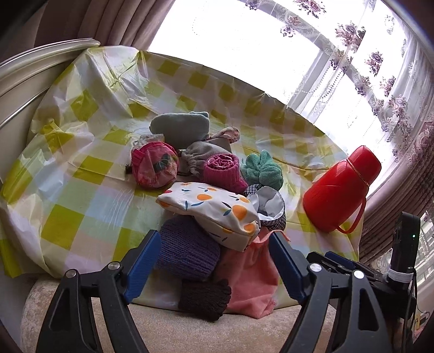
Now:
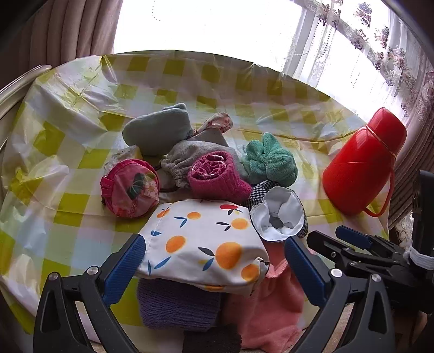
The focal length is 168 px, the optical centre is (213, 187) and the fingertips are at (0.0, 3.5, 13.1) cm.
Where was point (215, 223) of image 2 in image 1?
[229, 196]
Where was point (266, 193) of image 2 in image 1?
[258, 190]
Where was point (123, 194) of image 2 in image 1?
[149, 166]
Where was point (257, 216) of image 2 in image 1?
[251, 201]
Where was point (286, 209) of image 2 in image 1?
[271, 203]
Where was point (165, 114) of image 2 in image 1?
[192, 117]
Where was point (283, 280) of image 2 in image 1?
[264, 253]
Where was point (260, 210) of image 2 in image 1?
[253, 198]
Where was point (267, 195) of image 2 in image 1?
[258, 192]
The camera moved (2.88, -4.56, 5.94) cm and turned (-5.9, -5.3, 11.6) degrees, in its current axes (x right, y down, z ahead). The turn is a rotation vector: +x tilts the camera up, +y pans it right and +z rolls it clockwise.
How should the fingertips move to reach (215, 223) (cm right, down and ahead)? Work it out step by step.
Match in image 1: (229, 196)
Lens distortion: small
With the camera's turn undone = (229, 196) rotated by (5.9, 5.3, -11.6) degrees = (245, 174)
Parallax in y = 174 - 223 = -49 px
Pixels from centre = 174 - 187 = -13 px
Depth = (focal length × move down - pixels from centre × move ahead) / parallax = (168 × (-4.56) - (-13) × 5.94) / (-49) = (-766.08 - (-77.22)) / (-49) = -688.86 / (-49) = 14.1 cm
Right of the camera = (x - centre x) × depth / focal length = (215 - 213) × 14.1 / 168 = 0.2 cm
Down from the camera = (y - centre y) × depth / focal length = (223 - 187) × 14.1 / 168 = 3.0 cm
From the fingertips = (right, down, depth) - fingertips = (0.2, 3.0, 14.1) - (0.0, 3.5, 13.1) = (0.2, -0.5, 1.0) cm
Would closing now pinch that exact spot? maybe
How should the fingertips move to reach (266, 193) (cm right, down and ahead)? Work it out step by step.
Match in image 1: (258, 190)
Lens distortion: small
With the camera's turn undone = (258, 190) rotated by (5.9, 5.3, -11.6) degrees = (273, 162)
Parallax in y = 162 - 193 = -31 px
Pixels from centre = 162 - 187 = -25 px
Depth = (focal length × move down - pixels from centre × move ahead) / parallax = (168 × (-4.56) - (-25) × 5.94) / (-31) = (-766.08 - (-148.5)) / (-31) = -617.58 / (-31) = 19.9 cm
Right of the camera ≈ 6.5 cm
Down from the camera ≈ 0.8 cm
From the fingertips = (right, down, depth) - fingertips = (6.5, 0.8, 19.9) - (0.0, 3.5, 13.1) = (6.5, -2.7, 6.8) cm
Would closing now pinch that exact spot? no
